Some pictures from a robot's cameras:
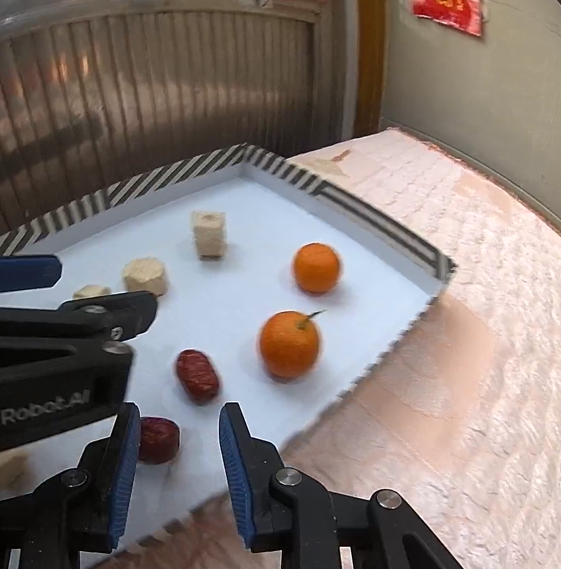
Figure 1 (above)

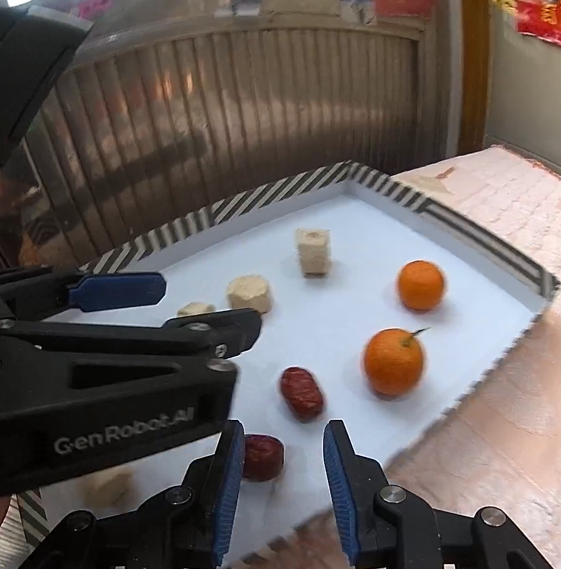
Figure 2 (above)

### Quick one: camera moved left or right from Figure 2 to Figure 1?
Right

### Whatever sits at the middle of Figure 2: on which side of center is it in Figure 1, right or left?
Left

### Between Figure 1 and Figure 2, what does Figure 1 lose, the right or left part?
Left

